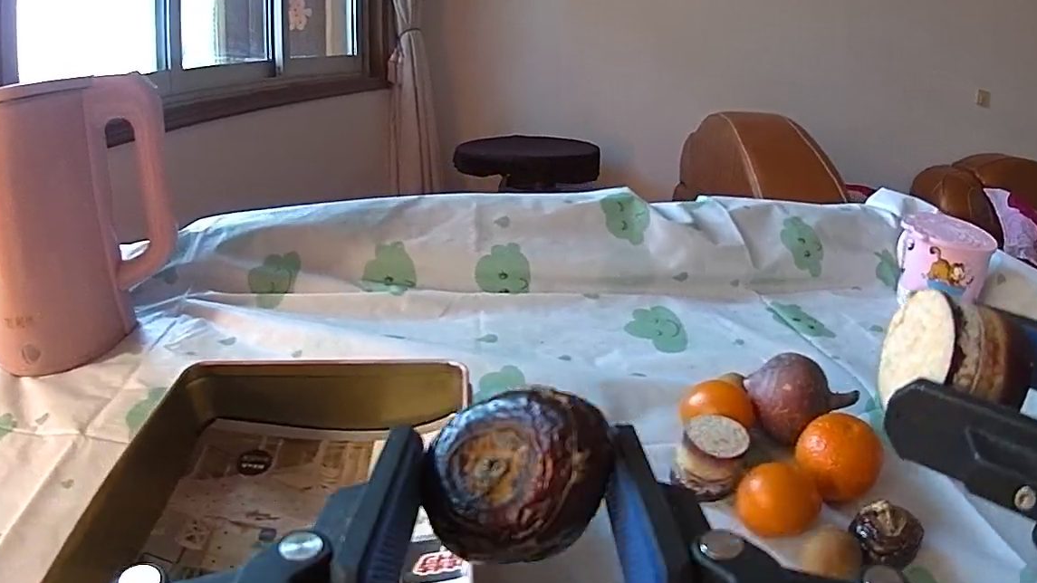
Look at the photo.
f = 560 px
Operator: A laser rangefinder at the camera fires one pulse that strikes both the pink kettle and the small wrinkled dark fruit @ [514, 480]. Does the reflection off the pink kettle come back earlier?
Robot: no
Operator: In the OpenGL convention, where the camera looks down the negative z axis, which object has a z value nearer to zero, the pink kettle or the small wrinkled dark fruit @ [514, 480]?
Robot: the small wrinkled dark fruit
Operator: Does the pink kettle lie within pixel columns width / 2 to width?
Robot: no
Operator: Looking through the back of a transparency of this image, is the pink cartoon cup on the left or right of the small wrinkled dark fruit @ [514, 480]?
Robot: left
Operator: In a frame centered on the pink kettle with image x pointing right, is the x coordinate of the small wrinkled dark fruit @ [514, 480] negative or positive?
Robot: positive
